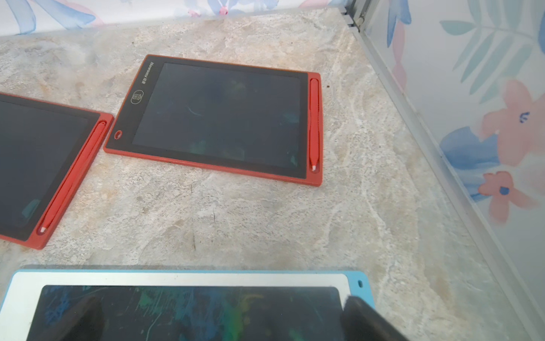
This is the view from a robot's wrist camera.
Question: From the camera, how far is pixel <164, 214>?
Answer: Close to 22.7 centimetres.

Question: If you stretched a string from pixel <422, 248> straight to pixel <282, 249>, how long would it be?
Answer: Just about 12.1 centimetres.

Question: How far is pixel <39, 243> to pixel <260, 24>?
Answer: ~37.4 centimetres

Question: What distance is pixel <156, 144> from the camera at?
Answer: Estimated at 25.5 centimetres.

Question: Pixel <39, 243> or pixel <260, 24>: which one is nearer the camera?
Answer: That's pixel <39, 243>.

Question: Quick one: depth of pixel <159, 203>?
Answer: That's 23.2 centimetres.

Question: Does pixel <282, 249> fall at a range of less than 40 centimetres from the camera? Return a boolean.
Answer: True

